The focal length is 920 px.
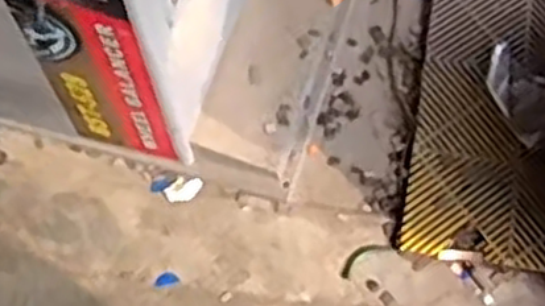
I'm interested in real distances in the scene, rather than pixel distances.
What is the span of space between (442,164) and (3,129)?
732 millimetres

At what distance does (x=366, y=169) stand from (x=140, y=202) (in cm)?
37.8

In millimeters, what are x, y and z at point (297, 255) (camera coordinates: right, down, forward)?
(42, 168, 1518)

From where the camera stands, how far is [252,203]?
1551 mm

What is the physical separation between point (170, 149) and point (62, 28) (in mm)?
352

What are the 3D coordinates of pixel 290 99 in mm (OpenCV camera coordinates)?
(32, -90, 1568)

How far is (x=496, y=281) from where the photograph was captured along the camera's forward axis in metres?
1.498

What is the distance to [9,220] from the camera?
61.62 inches

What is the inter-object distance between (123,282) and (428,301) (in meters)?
0.491

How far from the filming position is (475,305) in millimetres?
1493

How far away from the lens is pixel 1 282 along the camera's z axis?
5.009ft

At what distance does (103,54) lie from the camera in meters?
1.299

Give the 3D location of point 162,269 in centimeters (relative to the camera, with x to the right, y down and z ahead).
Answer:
(-17.4, 18.8, 152.2)

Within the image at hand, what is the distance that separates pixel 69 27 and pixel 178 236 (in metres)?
0.440

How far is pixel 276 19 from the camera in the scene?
1.564 meters

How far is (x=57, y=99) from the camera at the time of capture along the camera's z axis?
147.9 cm

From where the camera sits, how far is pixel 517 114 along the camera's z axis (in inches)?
61.61

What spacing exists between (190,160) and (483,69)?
21.02 inches
